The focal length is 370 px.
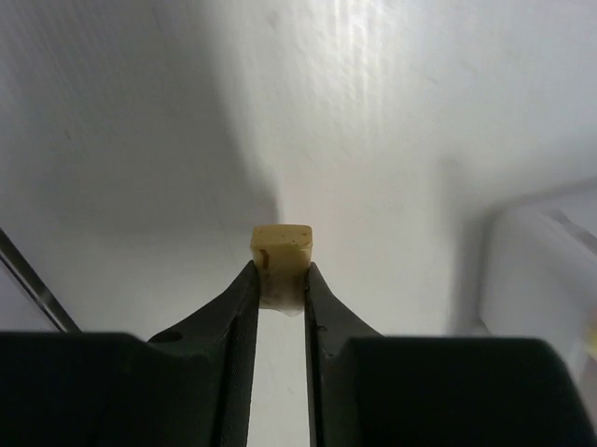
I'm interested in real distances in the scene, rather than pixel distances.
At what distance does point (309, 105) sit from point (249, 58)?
0.095 ft

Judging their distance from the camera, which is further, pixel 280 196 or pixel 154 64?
pixel 280 196

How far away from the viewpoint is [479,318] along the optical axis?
24.4 centimetres

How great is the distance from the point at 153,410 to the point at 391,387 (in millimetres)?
23

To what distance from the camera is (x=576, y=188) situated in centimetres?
18.4

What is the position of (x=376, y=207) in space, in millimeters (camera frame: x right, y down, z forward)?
(38, -11, 180)

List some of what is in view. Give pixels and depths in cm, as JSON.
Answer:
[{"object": "white bin", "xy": [546, 247], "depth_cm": 15.9}]

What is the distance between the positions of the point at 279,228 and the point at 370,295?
0.326 feet

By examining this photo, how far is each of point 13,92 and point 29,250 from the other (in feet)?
0.24

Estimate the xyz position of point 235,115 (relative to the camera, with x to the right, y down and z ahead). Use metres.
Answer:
(-0.025, -0.045, 0.145)

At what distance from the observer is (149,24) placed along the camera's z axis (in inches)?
4.84

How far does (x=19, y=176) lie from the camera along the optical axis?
5.77 inches

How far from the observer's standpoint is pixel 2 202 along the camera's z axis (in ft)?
0.50

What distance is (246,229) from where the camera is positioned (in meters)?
0.18

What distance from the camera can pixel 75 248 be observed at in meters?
0.17

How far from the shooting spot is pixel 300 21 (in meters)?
0.13
